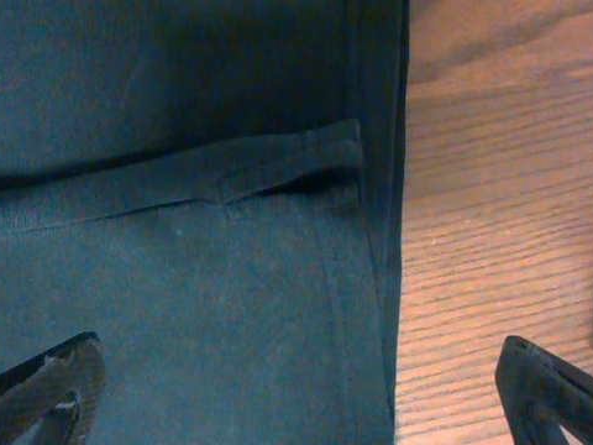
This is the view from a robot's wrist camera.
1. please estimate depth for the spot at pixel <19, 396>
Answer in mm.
I'd say 68 mm.
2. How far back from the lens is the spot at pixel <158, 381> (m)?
Somewhere near 0.158 m.
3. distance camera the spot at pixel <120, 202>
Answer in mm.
Roughly 145 mm.
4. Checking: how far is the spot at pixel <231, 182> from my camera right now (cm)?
14.6 cm.
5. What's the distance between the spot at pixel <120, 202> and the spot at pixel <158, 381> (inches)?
That's roughly 2.8 in.
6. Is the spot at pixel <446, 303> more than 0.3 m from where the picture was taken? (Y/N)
N
